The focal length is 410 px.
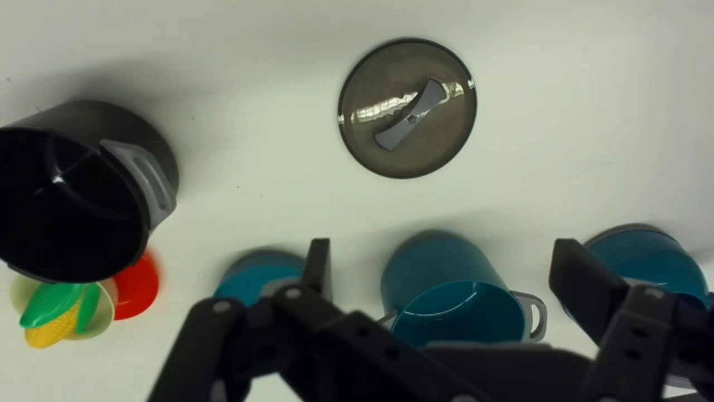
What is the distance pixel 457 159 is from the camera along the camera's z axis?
360 millimetres

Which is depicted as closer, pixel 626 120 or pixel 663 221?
pixel 626 120

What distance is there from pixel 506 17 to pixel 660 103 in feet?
0.537

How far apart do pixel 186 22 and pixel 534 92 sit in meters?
0.276

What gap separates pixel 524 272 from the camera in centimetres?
42.4

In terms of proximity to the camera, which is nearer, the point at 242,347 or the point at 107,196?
the point at 242,347

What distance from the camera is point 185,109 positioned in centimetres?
32.0

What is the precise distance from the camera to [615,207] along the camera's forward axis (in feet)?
1.308

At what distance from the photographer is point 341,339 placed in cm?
8.9

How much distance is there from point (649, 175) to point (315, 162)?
1.024 feet

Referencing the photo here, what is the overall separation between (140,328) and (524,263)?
39.5 cm

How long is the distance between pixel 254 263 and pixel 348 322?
290 millimetres

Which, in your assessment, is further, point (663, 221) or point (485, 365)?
point (663, 221)

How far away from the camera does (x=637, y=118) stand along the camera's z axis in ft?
1.176

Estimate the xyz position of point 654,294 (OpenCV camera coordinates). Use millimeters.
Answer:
(82, 26, 114)

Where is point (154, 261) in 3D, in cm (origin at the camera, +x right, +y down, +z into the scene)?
(-19.0, 5.5, 38.0)

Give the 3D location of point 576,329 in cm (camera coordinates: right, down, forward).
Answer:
(24.8, 14.5, 46.7)

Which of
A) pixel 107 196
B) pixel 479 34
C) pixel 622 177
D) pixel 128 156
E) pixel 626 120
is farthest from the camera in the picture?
pixel 622 177

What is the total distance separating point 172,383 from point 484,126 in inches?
12.56

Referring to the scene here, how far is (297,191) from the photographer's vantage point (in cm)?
36.0

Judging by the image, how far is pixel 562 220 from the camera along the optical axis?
0.399 m

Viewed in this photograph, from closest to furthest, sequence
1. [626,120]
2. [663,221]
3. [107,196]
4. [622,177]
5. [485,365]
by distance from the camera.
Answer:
1. [485,365]
2. [107,196]
3. [626,120]
4. [622,177]
5. [663,221]

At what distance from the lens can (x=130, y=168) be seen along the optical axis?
0.254 metres
